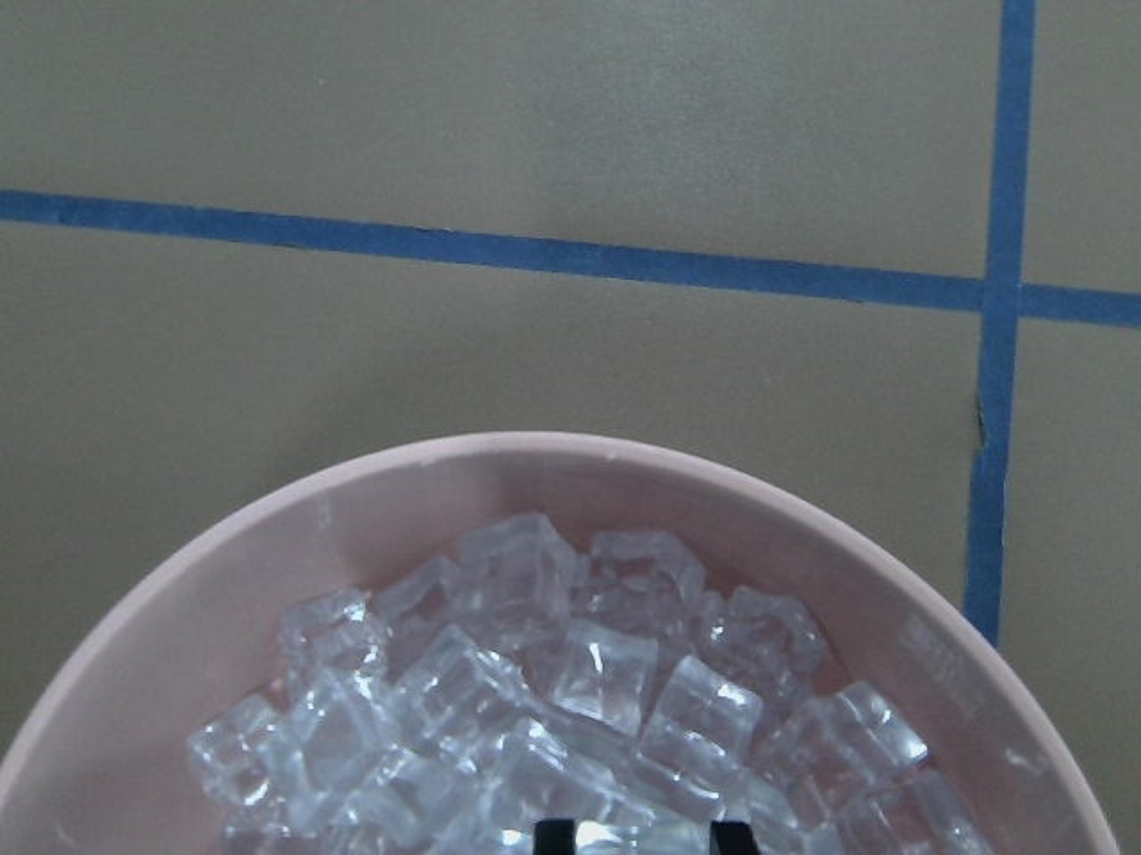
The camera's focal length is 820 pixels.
- If a robot misplaced the ice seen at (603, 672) onto the blue tape grid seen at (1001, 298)'s location, which direction in the image fixes it, right or left?
- Left
- From the viewpoint of someone facing the lens, which side is the ice on when compared to the blue tape grid, left or right?
- Right
